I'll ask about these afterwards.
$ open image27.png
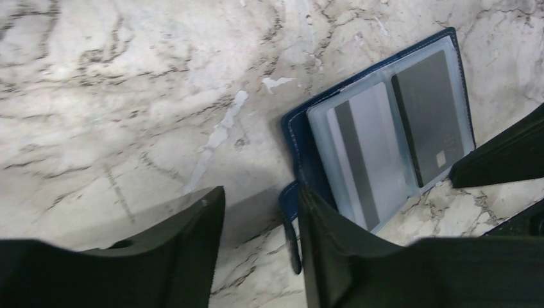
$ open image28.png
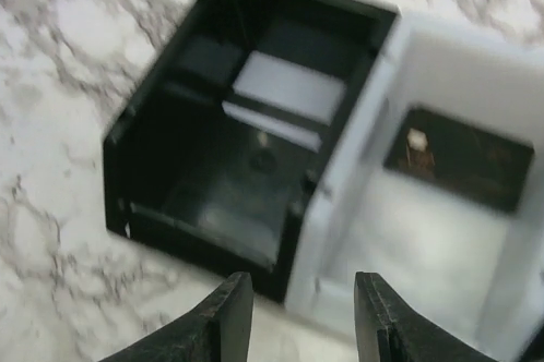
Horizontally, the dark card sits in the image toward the right.
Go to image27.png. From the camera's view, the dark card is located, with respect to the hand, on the right.
